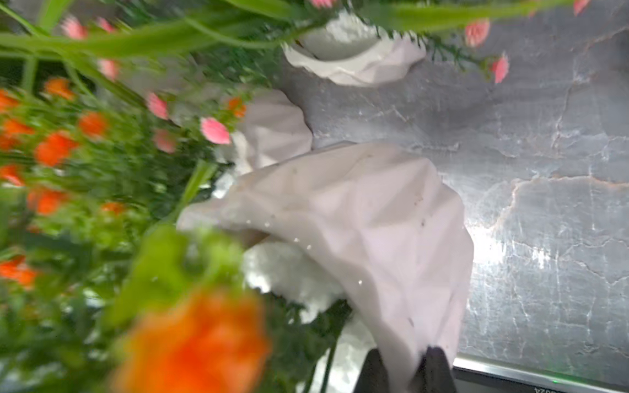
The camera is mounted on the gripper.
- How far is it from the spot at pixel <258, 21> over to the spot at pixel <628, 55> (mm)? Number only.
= 221
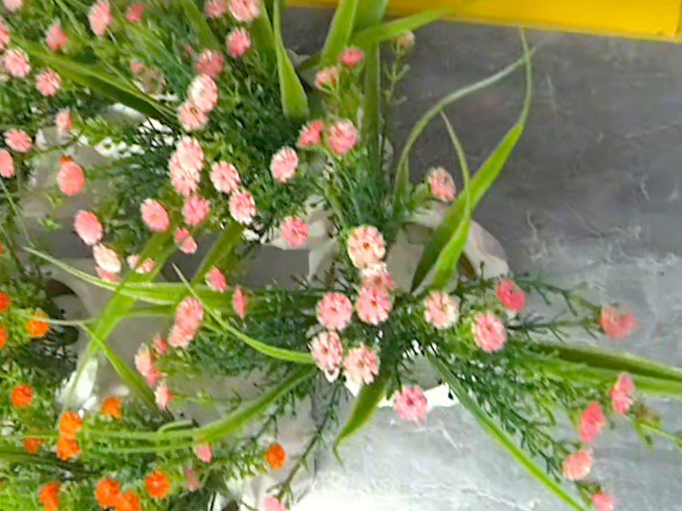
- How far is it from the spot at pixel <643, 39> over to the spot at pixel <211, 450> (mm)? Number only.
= 266
